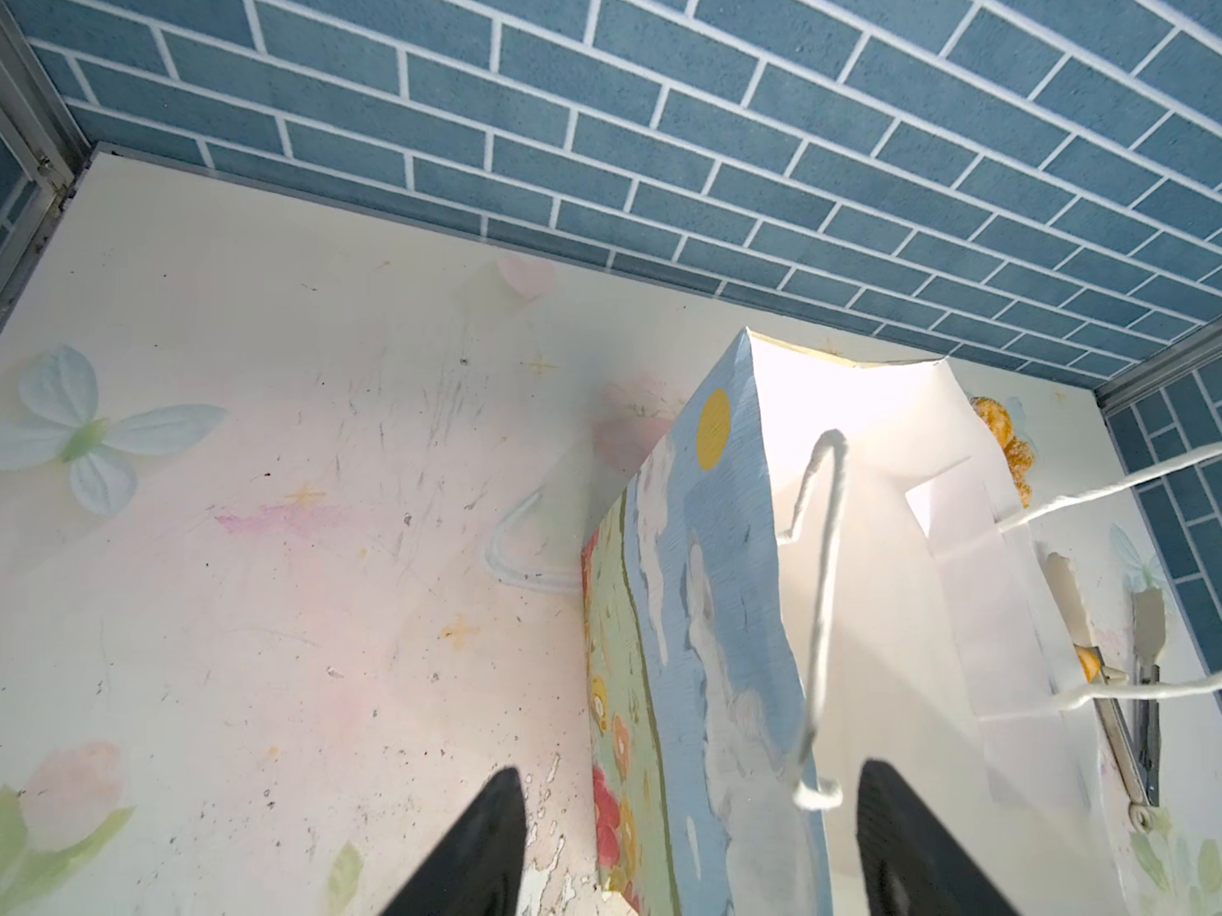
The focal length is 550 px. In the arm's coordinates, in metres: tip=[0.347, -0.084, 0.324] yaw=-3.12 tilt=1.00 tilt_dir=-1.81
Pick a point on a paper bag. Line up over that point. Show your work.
Paper bag: at (740, 845)
Going straight down, the gripper lands at: (497, 786)
Error right in the picture ≈ 0.051 m
Error up in the picture ≈ -0.015 m
Picture right, in the arm's axes = (cos(yaw), sin(yaw)) = (cos(-3.12), sin(-3.12)) = (-1.000, -0.022)
Picture up, in the arm's axes = (-sin(yaw), cos(yaw)) = (0.022, -1.000)
Move = error right · picture right + error up · picture up = 0.051 · (-1.000, -0.022) + (-0.015) · (0.022, -1.000) = (-0.051, 0.014) m
New position = tip + move = (0.347, -0.084) + (-0.051, 0.014) = (0.296, -0.070) m
Length of the move = √((-0.051)² + 0.014²) = 0.053 m
Already lined up (within 0.02 m)? 0.053 ≥ 0.02, so no
